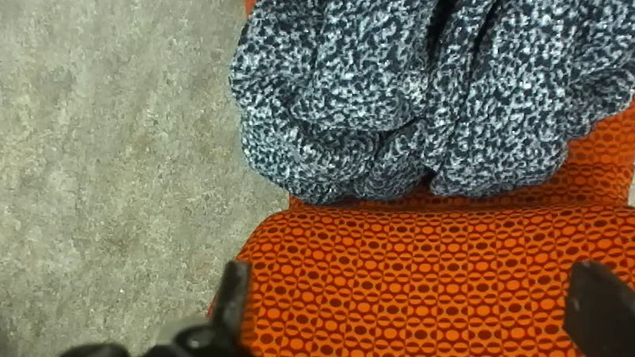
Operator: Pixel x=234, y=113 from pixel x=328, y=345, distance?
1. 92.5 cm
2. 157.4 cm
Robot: 1
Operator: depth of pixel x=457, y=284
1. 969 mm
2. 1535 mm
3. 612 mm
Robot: 3
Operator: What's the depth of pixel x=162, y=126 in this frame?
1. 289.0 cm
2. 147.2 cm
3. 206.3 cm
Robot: 2
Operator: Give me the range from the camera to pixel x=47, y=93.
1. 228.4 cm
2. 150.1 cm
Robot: 2
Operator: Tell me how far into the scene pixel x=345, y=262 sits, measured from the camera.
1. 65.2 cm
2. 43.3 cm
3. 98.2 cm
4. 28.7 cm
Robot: 1
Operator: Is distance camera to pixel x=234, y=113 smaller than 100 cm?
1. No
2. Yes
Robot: 1
